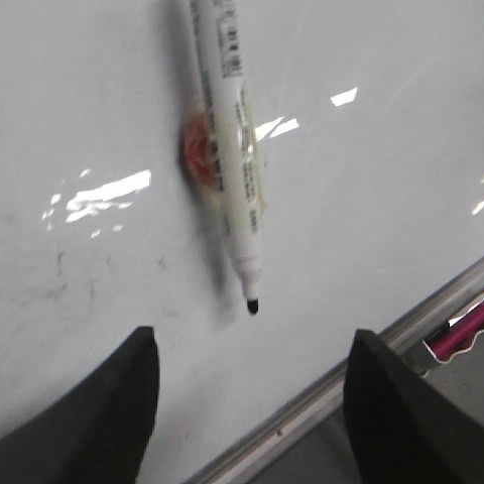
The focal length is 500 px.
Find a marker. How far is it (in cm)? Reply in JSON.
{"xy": [232, 138], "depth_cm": 17.1}
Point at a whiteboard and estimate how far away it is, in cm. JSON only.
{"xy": [418, 121], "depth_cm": 26.0}
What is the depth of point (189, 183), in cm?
18.7
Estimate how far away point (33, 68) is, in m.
0.15
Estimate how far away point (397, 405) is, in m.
0.08
